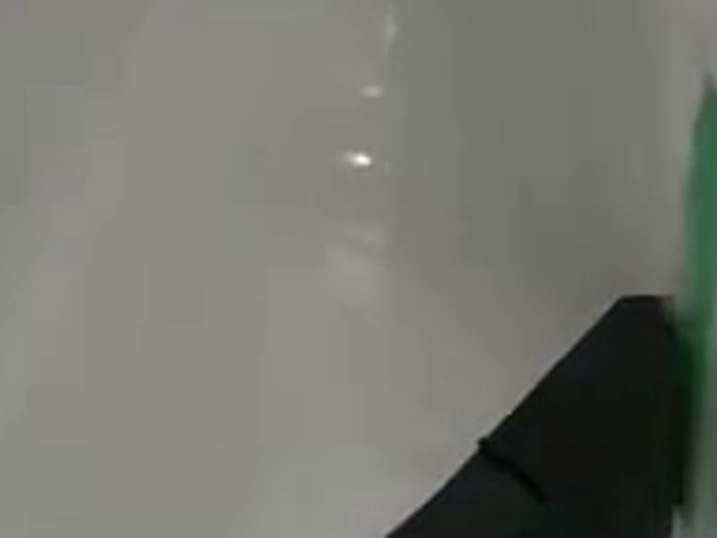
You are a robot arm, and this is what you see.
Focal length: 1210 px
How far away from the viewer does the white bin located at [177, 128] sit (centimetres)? 11.5 centimeters
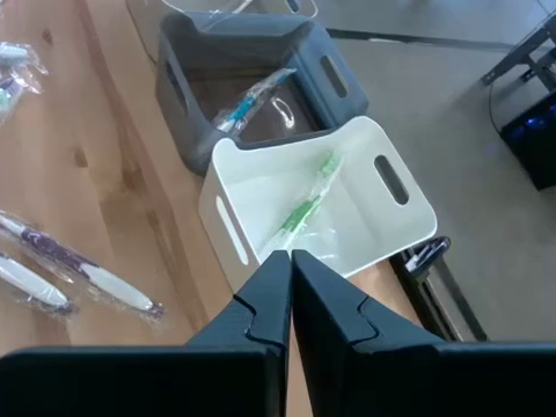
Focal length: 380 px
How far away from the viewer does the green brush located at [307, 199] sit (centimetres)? 39.8 centimeters
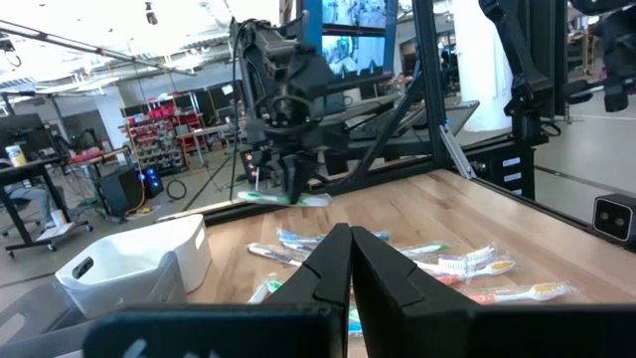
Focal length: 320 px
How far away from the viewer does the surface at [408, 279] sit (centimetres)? 6.8 centimeters
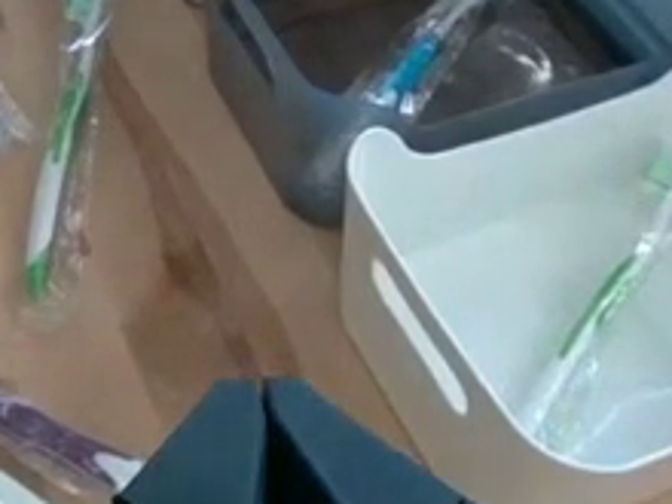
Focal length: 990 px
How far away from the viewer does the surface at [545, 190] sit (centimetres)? 42.1 centimeters
